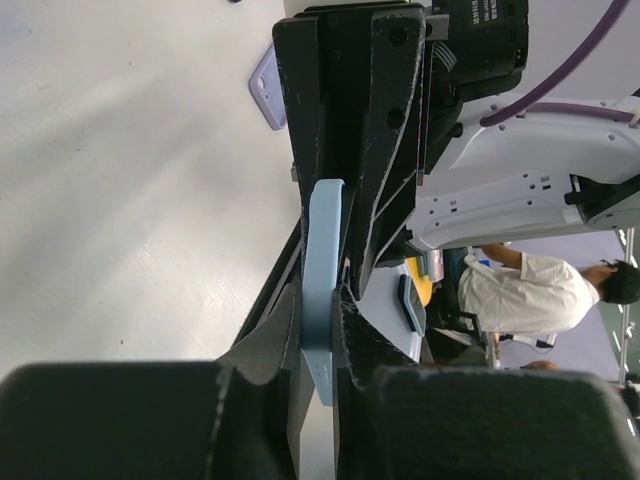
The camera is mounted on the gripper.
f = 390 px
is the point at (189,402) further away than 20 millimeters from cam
Yes.
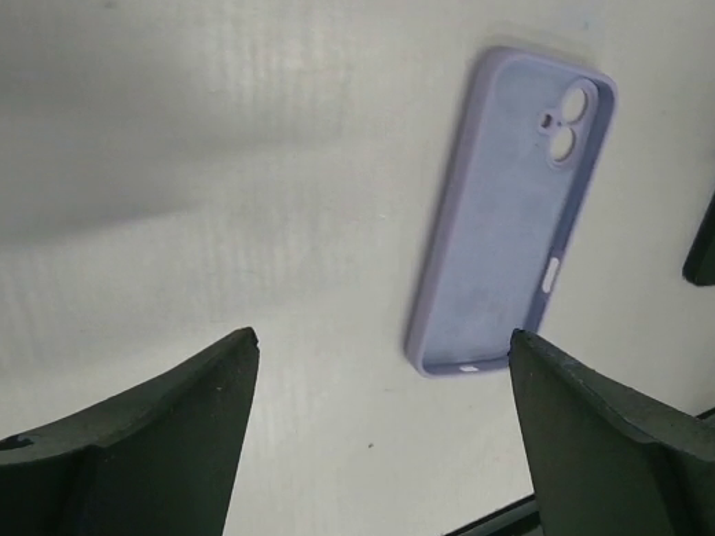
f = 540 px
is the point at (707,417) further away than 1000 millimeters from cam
No.
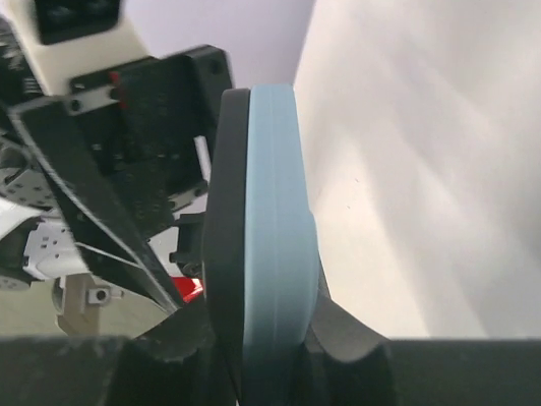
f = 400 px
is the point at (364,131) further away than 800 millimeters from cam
No.
